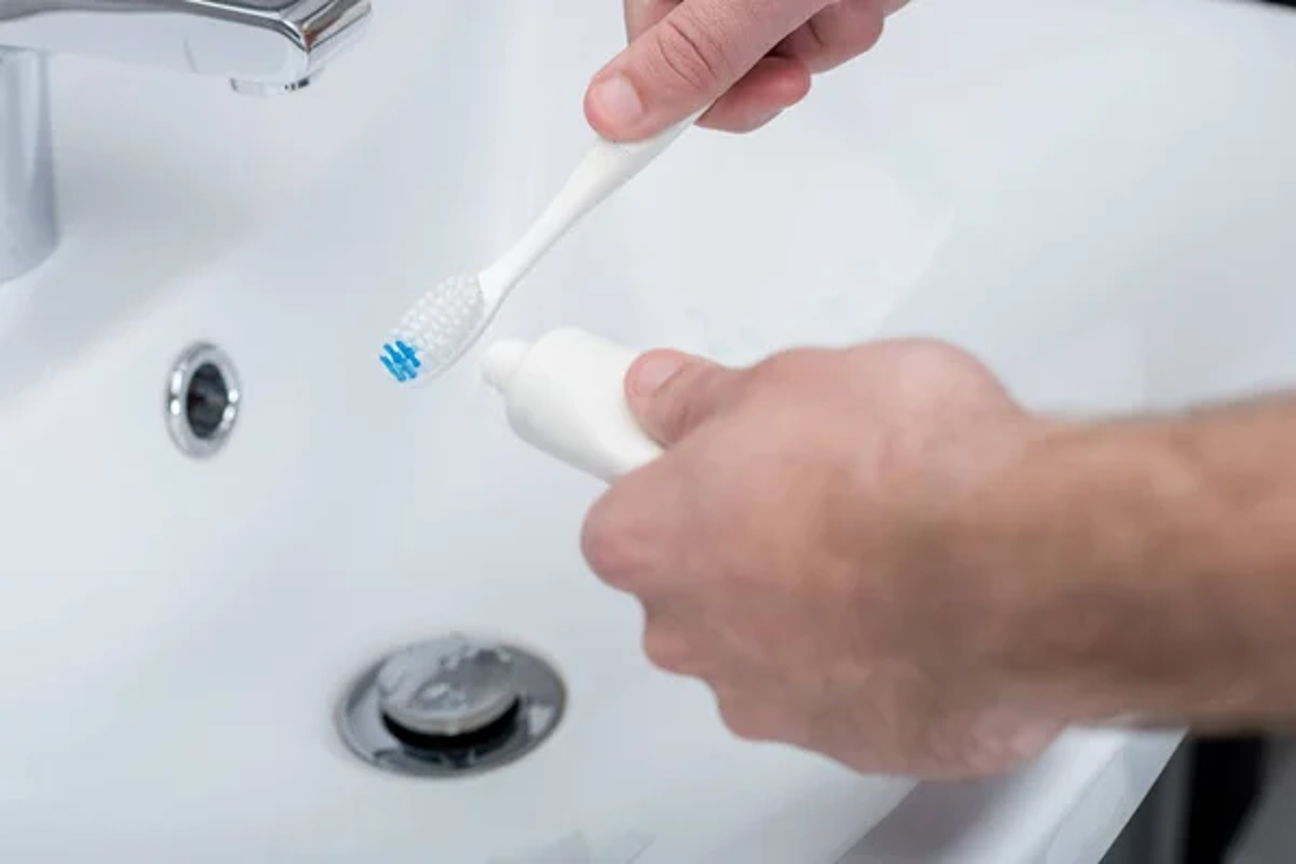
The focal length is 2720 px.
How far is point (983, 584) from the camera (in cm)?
52.8
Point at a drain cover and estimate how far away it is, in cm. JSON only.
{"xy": [452, 707], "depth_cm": 76.5}
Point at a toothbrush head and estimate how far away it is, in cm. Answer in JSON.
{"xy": [437, 331], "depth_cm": 67.9}
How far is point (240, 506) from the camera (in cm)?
77.8
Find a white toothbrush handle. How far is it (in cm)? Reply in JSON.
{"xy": [577, 204], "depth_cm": 70.5}
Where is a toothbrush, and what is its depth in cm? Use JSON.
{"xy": [493, 286], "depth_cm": 70.1}
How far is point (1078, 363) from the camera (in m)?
0.79
